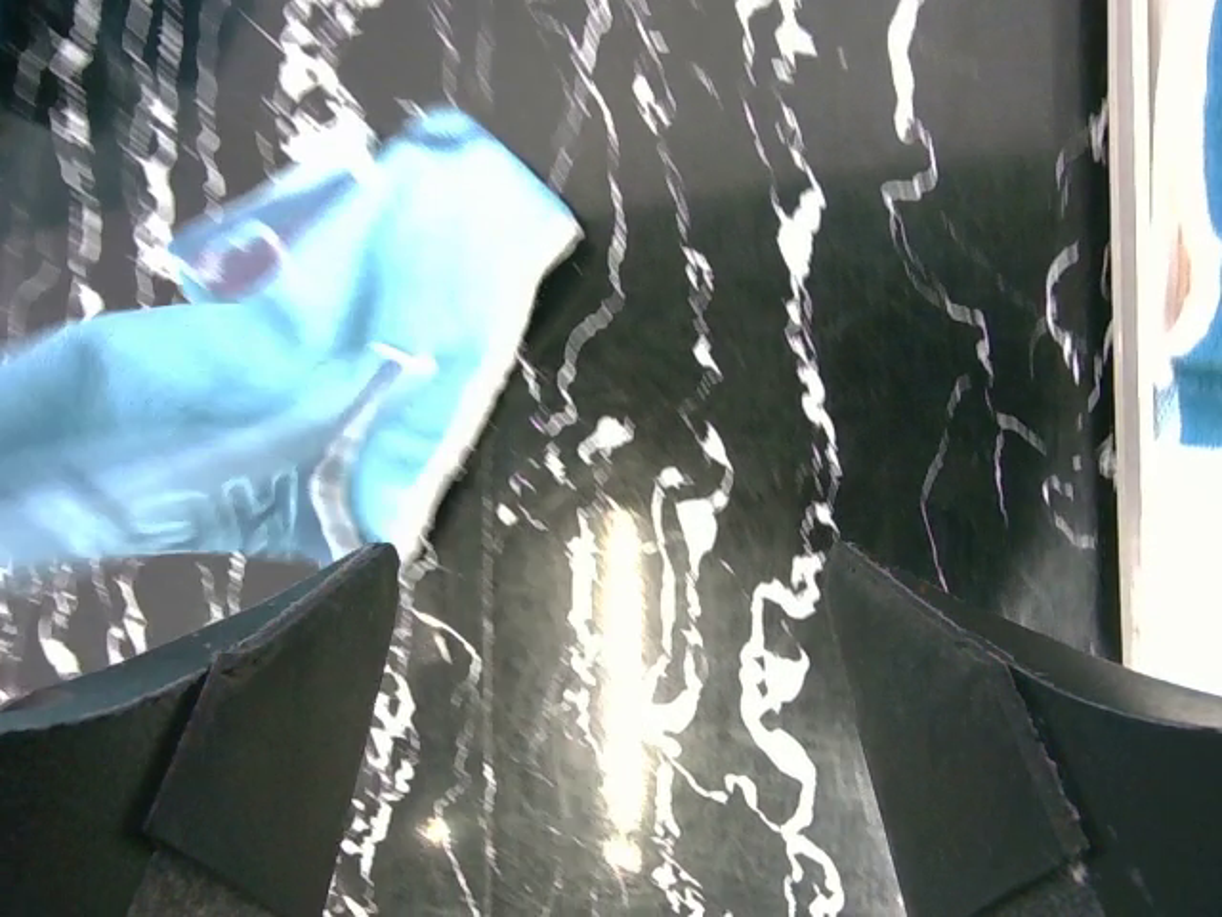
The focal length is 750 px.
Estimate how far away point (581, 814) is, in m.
0.294
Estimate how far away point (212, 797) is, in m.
0.082
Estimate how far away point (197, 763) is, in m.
0.079
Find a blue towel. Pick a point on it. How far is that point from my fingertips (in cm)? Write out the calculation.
Where the fingertips would meet: at (609, 564), depth ≈ 14.9 cm
Blue towel: at (294, 411), depth ≈ 32.9 cm
Forward = object depth − fingertip depth = 32.9 − 14.9 = 18.0 cm
Right of the fingertips ≈ -14.1 cm
Down from the fingertips ≈ -4.4 cm
Distance = √(forward² + right² + down²) = √(18.0² + (-14.1)² + (-4.4)²) = 23.3 cm
